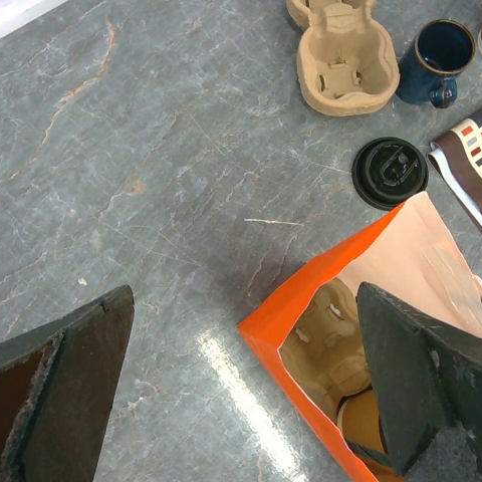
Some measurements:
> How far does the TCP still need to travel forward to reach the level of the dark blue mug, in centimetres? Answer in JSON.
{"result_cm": 36.6}
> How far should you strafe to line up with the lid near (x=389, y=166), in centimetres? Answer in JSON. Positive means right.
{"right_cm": 16.6}
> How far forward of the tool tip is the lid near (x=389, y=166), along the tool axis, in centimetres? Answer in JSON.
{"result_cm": 27.9}
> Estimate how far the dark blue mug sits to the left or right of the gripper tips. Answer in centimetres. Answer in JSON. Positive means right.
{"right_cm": 22.0}
